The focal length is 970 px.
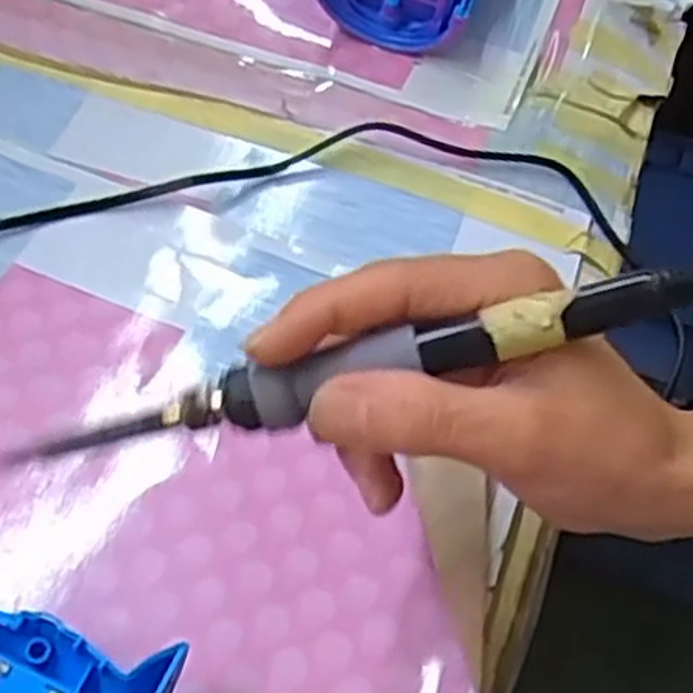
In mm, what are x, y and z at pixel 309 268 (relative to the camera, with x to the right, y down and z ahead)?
(-15, -34, 413)

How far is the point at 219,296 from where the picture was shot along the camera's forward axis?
0.404 meters

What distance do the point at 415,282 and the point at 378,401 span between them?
35mm

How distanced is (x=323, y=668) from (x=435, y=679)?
37 millimetres

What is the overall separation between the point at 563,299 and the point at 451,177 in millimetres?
200

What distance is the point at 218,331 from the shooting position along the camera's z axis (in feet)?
1.295

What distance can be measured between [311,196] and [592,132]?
14.8cm

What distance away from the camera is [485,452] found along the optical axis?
0.809 feet

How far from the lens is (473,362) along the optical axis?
0.259 m

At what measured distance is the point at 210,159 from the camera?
1.441 feet

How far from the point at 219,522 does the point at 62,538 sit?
0.179 ft

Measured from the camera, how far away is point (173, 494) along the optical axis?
35.3 cm

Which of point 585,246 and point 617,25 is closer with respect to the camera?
point 585,246

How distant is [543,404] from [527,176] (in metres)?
0.219

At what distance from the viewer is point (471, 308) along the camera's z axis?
0.259m

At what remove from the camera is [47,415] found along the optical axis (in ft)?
1.215

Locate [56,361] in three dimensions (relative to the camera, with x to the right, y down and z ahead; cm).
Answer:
(-11.3, 0.5, 38.3)

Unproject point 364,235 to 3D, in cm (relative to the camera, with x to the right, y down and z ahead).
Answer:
(0.8, -4.9, 42.0)

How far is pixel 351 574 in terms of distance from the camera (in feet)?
1.119
